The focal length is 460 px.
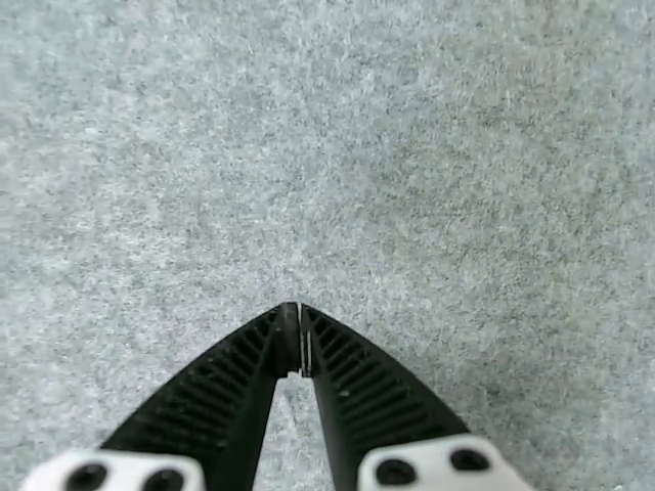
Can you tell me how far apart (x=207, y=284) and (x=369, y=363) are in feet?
0.285

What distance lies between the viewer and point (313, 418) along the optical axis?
6.97 inches

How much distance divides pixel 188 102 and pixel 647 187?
16.7 centimetres

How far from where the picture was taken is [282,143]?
0.165 metres

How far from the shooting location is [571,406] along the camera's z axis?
0.587 feet

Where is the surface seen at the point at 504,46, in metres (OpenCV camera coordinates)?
(0.066, -0.067, 0.163)

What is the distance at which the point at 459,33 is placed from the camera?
0.162m

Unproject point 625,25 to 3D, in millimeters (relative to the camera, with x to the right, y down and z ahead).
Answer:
(109, -76, 163)

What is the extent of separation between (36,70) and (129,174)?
0.154 ft

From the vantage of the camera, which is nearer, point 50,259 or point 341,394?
point 341,394

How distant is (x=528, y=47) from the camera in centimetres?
16.3

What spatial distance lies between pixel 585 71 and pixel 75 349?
21.0cm

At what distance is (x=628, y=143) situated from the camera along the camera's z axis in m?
0.168

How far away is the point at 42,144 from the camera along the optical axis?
0.164m

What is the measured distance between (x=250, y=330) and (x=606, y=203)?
0.453ft

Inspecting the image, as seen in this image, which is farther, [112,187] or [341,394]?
[112,187]

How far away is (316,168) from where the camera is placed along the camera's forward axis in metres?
0.166

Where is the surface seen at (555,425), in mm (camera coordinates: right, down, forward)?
(92, 71, 180)

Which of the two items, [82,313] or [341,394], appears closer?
[341,394]

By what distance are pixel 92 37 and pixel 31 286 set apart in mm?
91

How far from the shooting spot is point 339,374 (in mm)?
99
